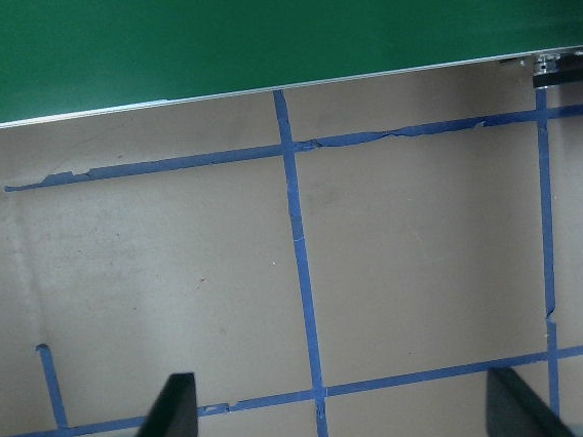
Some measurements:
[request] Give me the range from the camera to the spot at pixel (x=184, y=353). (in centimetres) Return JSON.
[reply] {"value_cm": 45.6}
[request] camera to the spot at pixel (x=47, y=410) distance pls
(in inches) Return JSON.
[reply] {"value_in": 18.1}
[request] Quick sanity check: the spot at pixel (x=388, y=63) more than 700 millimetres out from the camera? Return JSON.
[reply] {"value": false}
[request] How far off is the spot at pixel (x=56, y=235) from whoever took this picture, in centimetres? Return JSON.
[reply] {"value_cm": 43.1}
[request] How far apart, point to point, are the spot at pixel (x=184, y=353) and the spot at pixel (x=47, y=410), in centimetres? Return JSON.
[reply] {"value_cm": 14.0}
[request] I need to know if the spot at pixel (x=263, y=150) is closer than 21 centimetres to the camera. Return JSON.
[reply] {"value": false}
